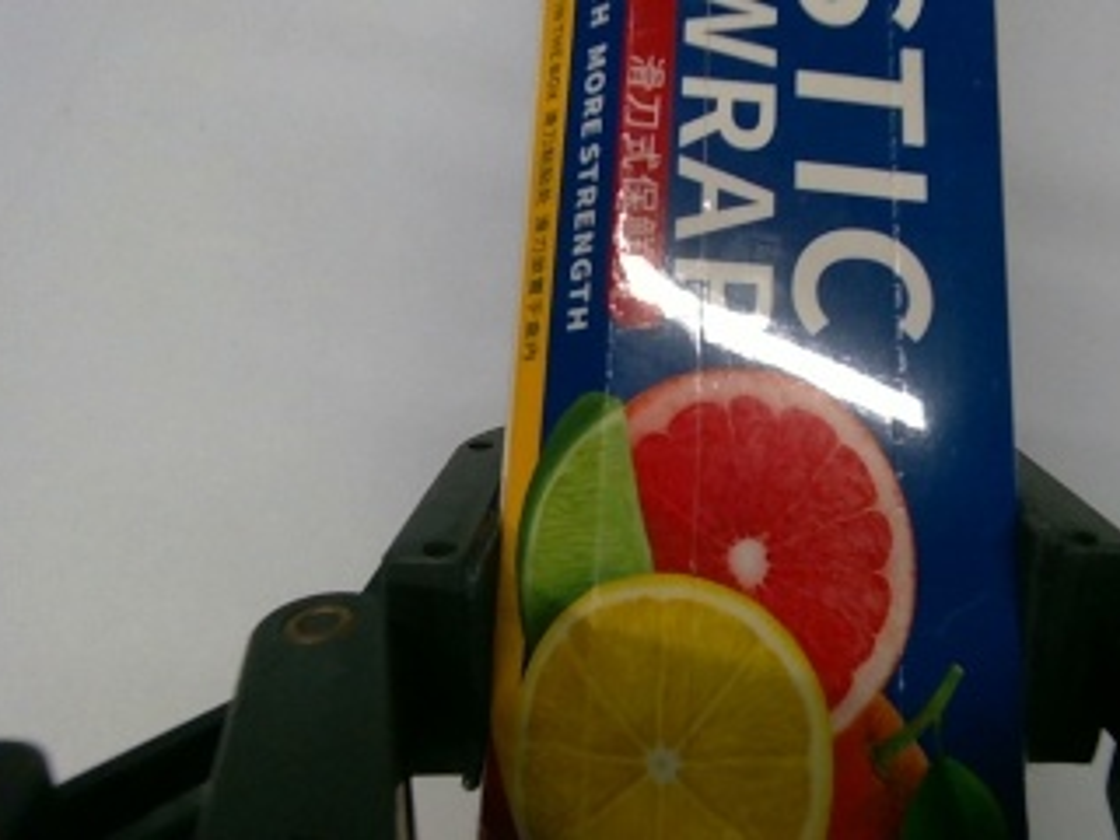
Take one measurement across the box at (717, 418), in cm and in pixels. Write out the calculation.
Real size: about 4.9 cm
Edges: (512, 418), (1009, 418)
Size in the image = 1009 - 512 = 497 px
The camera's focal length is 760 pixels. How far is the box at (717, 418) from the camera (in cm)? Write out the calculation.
Depth = focal length * real size / size in the image = 760 * 4.9 / 497 = 7.5 cm
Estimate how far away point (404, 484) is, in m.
0.138
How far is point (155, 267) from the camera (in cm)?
14.6
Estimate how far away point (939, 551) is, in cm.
7.2
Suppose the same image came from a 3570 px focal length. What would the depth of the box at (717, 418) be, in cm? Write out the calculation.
Depth = focal length * real size / size in the image = 3570 * 4.9 / 497 = 35.2 cm
